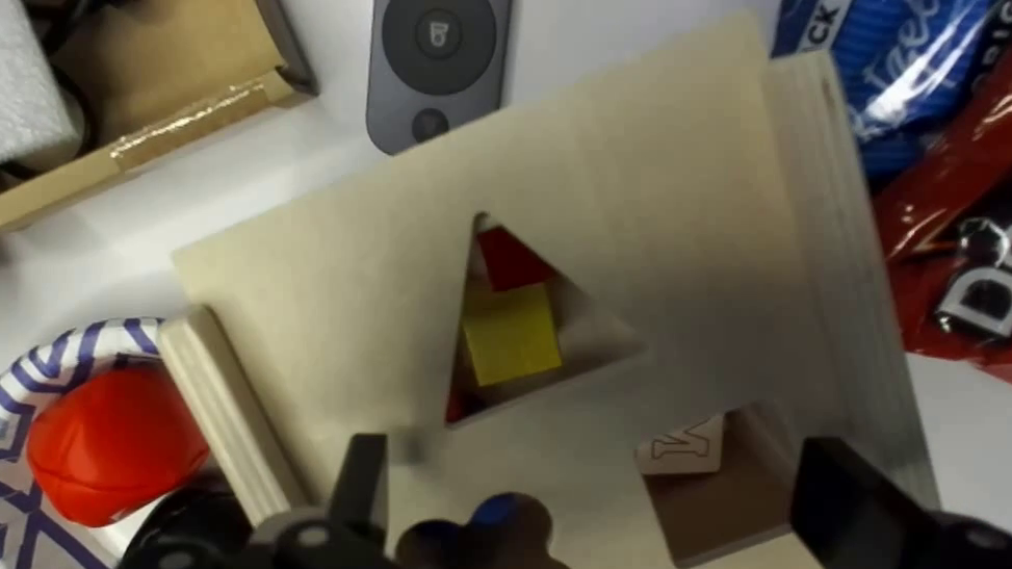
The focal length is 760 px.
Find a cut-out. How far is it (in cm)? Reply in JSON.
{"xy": [540, 334], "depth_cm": 25.6}
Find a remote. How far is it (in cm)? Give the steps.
Location: (438, 37)
Opposite edges: (369, 76), (503, 76)
Apparent span = 503 - 369 = 134 px
Real span ≈ 4.7 cm
Depth = focal length · real span / apparent span = 760 · 4.7 / 134 = 26.7 cm
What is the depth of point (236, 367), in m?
0.167
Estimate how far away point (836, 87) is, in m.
0.144
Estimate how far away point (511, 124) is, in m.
0.155
